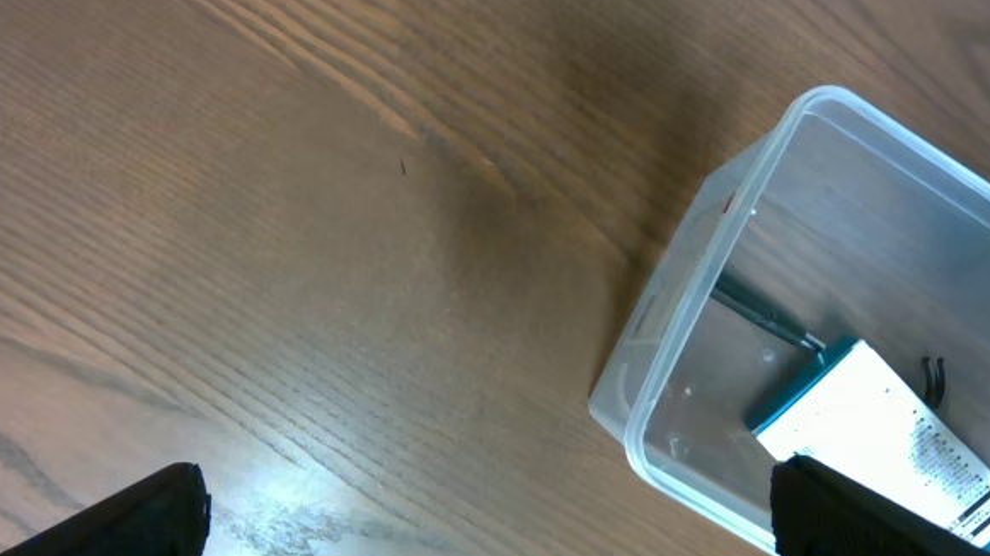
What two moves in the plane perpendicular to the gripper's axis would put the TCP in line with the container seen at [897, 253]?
245 mm right and 59 mm down.
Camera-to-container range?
346 mm.
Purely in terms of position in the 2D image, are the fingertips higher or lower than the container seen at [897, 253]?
Lower.
